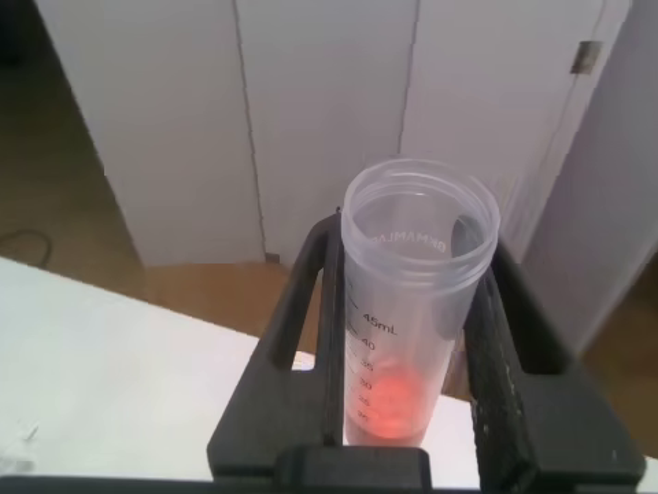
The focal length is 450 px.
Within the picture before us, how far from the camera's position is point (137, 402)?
1.306 feet

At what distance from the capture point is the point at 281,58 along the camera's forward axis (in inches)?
40.04

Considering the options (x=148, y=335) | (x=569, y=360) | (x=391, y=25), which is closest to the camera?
(x=569, y=360)

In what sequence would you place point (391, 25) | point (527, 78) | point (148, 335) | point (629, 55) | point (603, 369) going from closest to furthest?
point (148, 335) < point (527, 78) < point (629, 55) < point (391, 25) < point (603, 369)

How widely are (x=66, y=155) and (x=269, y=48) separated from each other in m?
1.41

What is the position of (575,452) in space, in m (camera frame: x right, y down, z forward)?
(0.036, 0.030, 0.062)

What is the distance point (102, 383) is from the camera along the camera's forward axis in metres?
0.41

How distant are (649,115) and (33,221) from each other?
6.320 feet

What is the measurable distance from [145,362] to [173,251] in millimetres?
1109

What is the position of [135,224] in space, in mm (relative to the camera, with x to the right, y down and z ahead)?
(-583, -68, 1392)

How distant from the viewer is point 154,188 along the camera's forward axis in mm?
1301

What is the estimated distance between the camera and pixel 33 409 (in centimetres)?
39.5

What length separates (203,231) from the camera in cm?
142.4

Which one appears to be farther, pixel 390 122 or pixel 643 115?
pixel 390 122

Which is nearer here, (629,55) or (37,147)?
(629,55)

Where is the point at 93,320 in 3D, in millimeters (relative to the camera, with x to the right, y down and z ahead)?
(-234, 74, 463)

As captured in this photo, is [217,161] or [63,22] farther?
[217,161]

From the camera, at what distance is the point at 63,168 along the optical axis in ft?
6.37

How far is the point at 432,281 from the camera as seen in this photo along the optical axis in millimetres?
91

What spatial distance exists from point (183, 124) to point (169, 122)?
0.109 ft

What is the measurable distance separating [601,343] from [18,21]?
3.29 metres

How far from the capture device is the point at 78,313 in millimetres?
468

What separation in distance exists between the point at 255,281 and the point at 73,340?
1026mm
